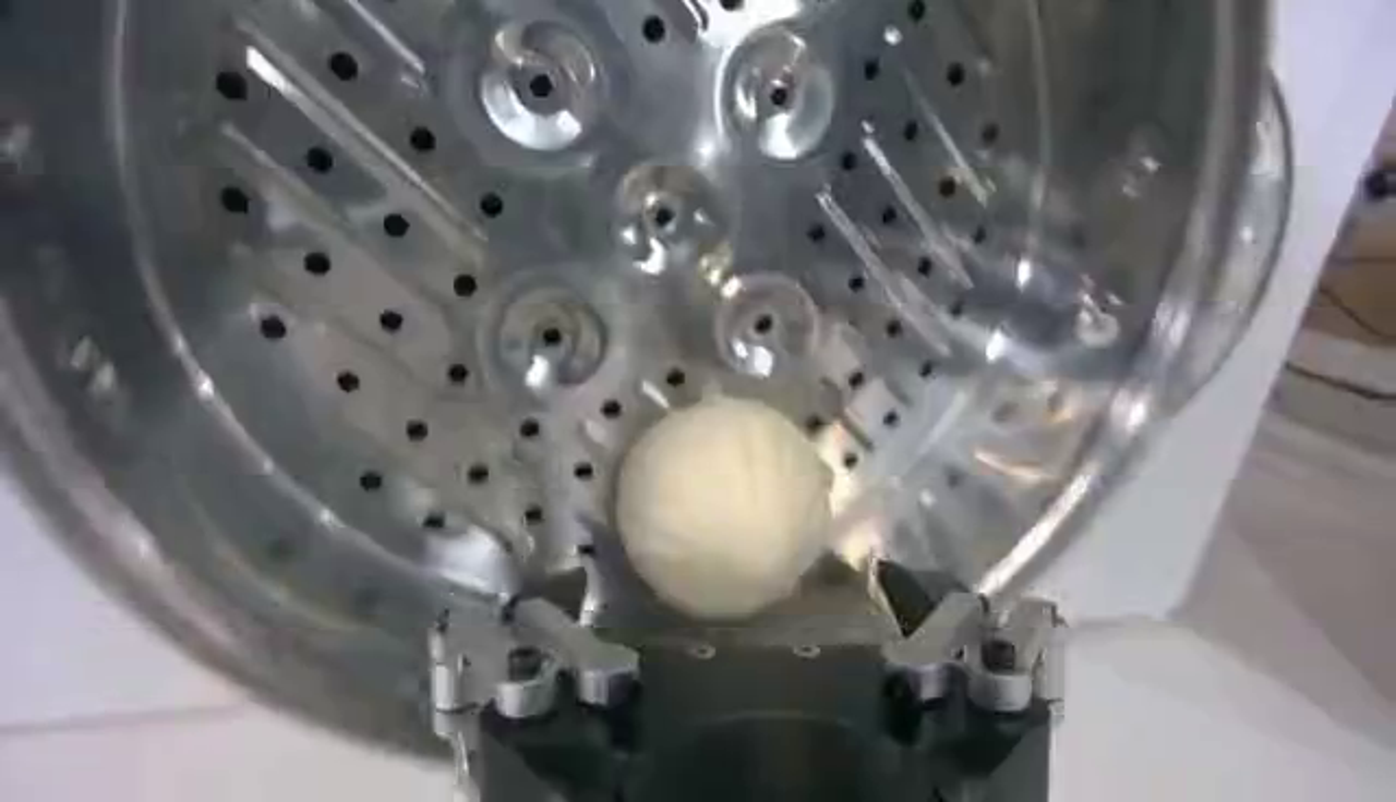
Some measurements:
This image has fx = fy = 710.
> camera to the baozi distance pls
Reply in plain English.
The baozi sits about 0.217 meters away.
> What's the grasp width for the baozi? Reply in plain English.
Something like 0.070 meters.
